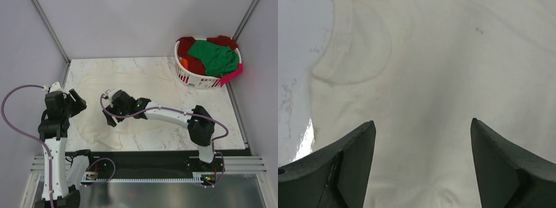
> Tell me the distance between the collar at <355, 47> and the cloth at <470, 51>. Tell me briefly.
Roughly 8.3 in in a straight line.
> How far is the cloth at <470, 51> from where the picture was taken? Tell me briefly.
About 17.9 in.
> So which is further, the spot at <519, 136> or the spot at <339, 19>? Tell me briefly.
It's the spot at <519, 136>.
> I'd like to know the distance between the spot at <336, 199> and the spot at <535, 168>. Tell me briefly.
2.7 in
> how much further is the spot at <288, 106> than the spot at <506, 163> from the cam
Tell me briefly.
Roughly 11.3 in.
